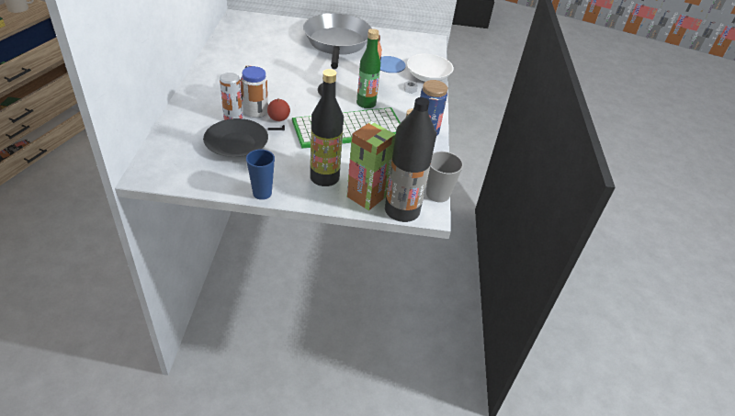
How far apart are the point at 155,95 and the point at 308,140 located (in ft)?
1.410

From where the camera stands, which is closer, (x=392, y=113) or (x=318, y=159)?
(x=318, y=159)

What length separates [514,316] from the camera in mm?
1778

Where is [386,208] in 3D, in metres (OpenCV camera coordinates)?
(0.045, 0.002, 1.368)

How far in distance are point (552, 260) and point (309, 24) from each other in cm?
114.9

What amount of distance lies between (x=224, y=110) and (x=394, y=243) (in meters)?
1.132

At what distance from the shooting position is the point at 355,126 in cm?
159.3

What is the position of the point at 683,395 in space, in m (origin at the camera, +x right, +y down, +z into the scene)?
(1.139, 0.676, 2.057)

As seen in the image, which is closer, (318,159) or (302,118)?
(318,159)

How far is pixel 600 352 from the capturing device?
7.085 feet

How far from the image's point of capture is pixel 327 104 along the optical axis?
1279mm

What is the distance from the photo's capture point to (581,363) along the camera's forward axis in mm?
2116

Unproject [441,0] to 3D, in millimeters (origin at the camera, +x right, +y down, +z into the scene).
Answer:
(258, -727, 1991)

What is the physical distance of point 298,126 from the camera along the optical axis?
157.5cm

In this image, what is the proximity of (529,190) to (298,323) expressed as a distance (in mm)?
976

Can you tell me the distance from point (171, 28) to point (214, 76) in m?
0.207

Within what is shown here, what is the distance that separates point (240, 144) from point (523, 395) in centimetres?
130.9

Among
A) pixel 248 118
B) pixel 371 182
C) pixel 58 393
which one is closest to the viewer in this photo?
pixel 371 182

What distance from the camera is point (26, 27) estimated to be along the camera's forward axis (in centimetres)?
242.0

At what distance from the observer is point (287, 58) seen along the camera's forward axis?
1.864m

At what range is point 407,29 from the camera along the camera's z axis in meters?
2.076

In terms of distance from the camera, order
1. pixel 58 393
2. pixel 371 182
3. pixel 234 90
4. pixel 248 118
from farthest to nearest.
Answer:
pixel 58 393 → pixel 248 118 → pixel 234 90 → pixel 371 182

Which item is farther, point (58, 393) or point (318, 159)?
point (58, 393)
